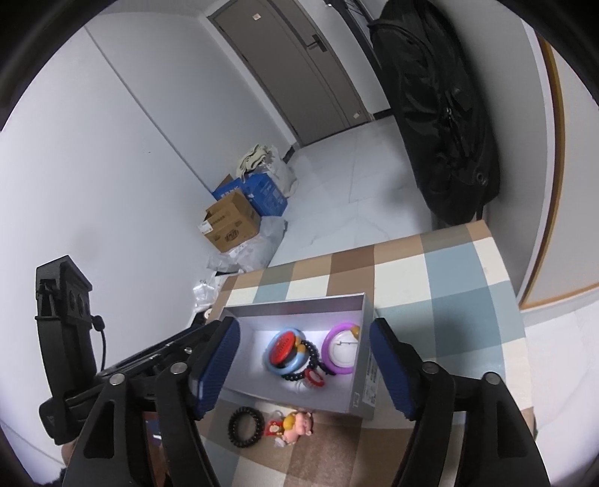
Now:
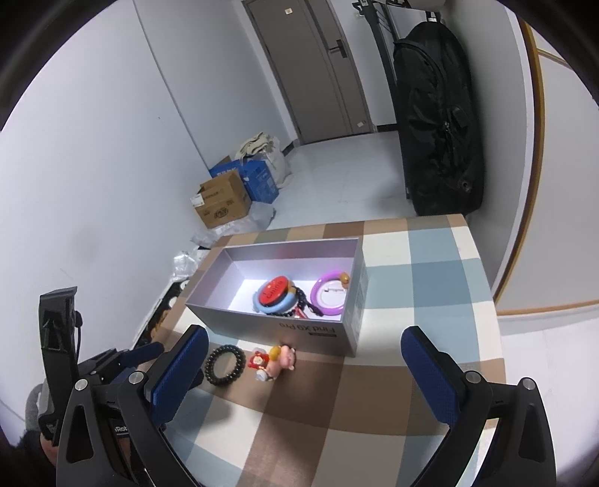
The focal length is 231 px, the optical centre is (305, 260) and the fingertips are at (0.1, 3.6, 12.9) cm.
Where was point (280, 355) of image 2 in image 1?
[295, 425]
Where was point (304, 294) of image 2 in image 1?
[315, 349]
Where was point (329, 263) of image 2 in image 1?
[337, 316]
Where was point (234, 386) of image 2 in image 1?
[256, 447]
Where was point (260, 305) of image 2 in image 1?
[271, 365]
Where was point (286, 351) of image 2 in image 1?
[301, 420]
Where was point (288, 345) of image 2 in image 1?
[303, 412]
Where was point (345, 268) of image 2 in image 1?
[355, 320]
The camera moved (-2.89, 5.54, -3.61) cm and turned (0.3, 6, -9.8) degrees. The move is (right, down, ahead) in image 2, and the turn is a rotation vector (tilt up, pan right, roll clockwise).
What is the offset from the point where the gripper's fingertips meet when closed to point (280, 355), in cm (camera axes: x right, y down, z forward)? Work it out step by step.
Same point in image 1: (295, 425)
Lens distortion: too large to triangulate
Depth ≈ 20.3 cm
Right of the camera ≈ -2.4 cm
Down from the camera ≈ 9.0 cm
Offset = (right, down, depth) − fingertips = (-2.4, 9.0, 20.3) − (0.1, 3.6, 12.9) = (-2.5, 5.4, 7.4) cm
Between the fingers? no
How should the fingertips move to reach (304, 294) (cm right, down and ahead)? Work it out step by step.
Same point in image 1: (315, 349)
Lens distortion: too large to triangulate
Depth ≈ 26.9 cm
Right of the camera = (x − centre x) × depth ÷ focal length = (304 − 305) × 26.9 ÷ 231 = -0.1 cm
Down from the camera = (y − centre y) × depth ÷ focal length = (294 − 260) × 26.9 ÷ 231 = 4.0 cm
Offset = (right, down, depth) − fingertips = (-0.1, 4.0, 26.9) − (0.1, 3.6, 12.9) = (-0.2, 0.4, 14.0) cm
Between the fingers? no
